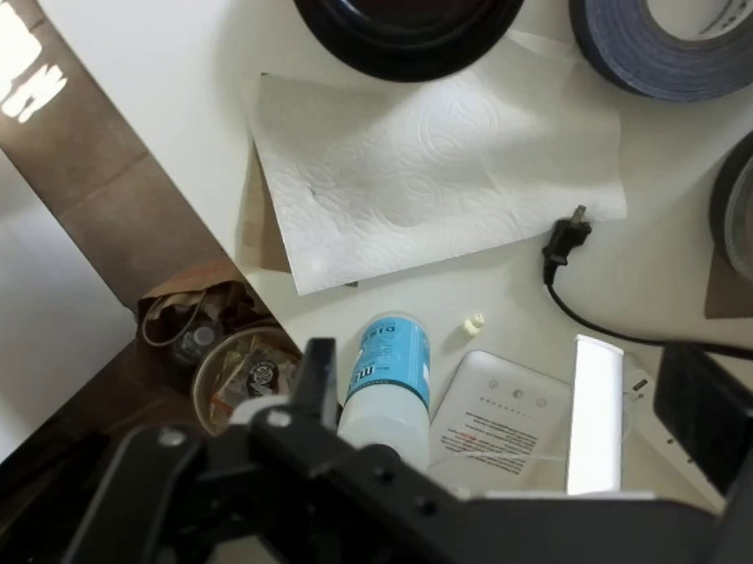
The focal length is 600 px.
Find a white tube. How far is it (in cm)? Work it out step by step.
Location: (597, 416)
Opposite edges: (571, 415), (624, 417)
Size in pixels = √((624 - 571)² + (417 - 415)²) = 53 px
Physical size ≈ 3.4 cm
Distance from the camera = focal length × physical size / size in pixels = 600 × 3.4 / 53 = 38.5 cm
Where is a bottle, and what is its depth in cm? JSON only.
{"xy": [390, 366], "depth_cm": 43.5}
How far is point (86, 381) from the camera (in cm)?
110.9
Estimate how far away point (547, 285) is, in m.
0.506
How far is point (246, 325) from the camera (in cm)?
93.5
